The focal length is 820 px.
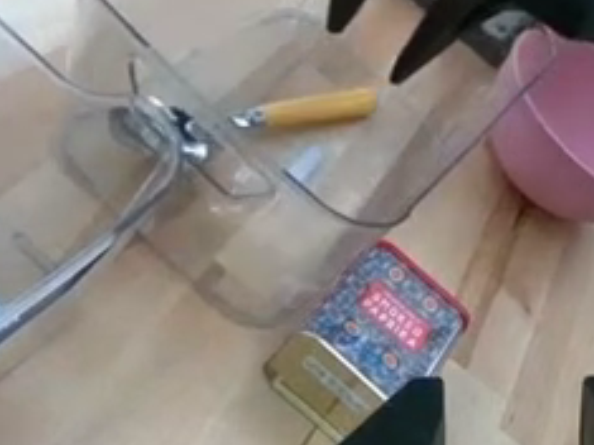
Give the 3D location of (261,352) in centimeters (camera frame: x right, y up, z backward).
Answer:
(-1.5, -6.2, -39.7)

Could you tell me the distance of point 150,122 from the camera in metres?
0.326

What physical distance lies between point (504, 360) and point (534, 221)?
0.128 metres

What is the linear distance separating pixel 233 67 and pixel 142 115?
18.6cm

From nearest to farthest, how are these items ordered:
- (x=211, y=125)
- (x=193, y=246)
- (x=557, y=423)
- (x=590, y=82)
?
(x=211, y=125)
(x=193, y=246)
(x=557, y=423)
(x=590, y=82)

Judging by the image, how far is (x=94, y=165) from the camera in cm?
38.9

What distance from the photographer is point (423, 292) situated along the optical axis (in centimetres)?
40.2

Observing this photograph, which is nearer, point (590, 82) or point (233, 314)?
point (233, 314)

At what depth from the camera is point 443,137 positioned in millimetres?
557

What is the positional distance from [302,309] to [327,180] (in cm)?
11.2

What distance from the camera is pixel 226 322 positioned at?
398 millimetres

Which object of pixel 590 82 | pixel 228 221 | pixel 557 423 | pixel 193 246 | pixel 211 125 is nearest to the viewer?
pixel 211 125

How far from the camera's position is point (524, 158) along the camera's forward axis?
51.5 centimetres

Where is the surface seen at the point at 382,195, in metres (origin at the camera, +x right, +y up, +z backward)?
(0.053, 0.016, -0.498)

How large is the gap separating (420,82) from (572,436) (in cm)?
26.8

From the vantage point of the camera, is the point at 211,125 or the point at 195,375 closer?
the point at 211,125

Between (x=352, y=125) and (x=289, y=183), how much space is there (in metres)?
0.209

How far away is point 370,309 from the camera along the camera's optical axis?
383 millimetres

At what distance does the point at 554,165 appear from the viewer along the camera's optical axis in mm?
499

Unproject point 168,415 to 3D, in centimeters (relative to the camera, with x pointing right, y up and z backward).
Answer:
(-5.3, -8.2, -35.9)

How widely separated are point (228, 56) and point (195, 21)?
0.096 feet

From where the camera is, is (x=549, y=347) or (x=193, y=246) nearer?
(x=193, y=246)

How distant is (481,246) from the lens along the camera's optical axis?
51.1 centimetres
